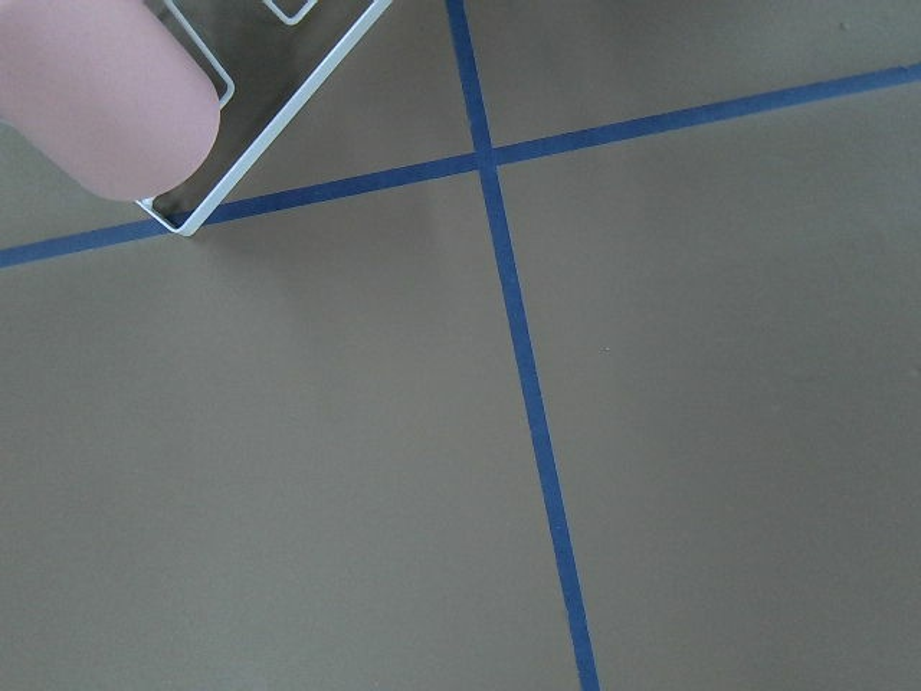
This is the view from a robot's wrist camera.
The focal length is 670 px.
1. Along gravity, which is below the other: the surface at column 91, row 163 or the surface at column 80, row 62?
surface at column 91, row 163
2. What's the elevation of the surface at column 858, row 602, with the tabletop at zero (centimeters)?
0
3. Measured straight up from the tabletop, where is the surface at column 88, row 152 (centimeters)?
10
